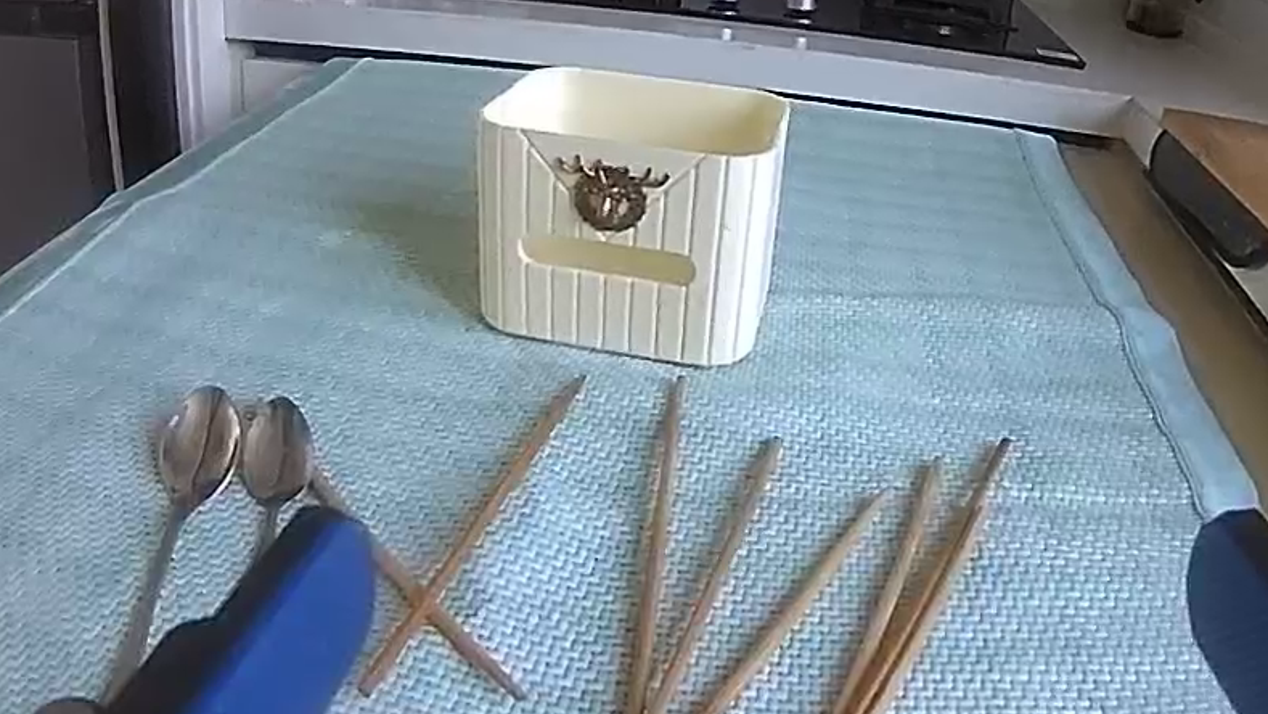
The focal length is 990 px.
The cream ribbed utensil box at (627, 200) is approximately 0.16 m in width.
